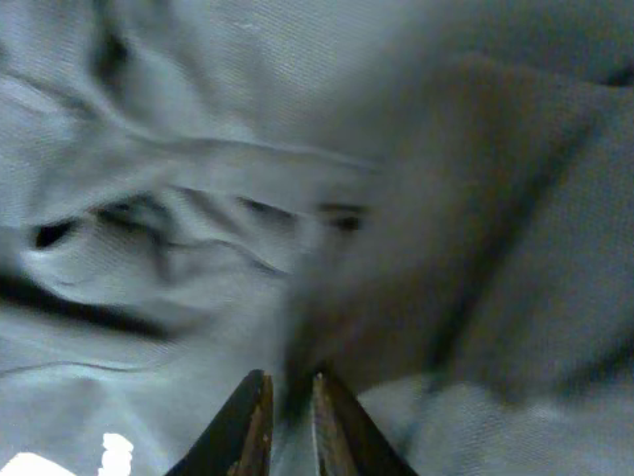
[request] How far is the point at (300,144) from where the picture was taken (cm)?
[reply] 10.7 cm
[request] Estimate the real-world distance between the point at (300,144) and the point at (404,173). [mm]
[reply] 26 mm
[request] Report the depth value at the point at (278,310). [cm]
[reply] 12.0 cm
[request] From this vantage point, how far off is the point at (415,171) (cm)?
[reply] 10.1 cm
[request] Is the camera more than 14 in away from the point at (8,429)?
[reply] No
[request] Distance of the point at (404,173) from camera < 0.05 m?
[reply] No
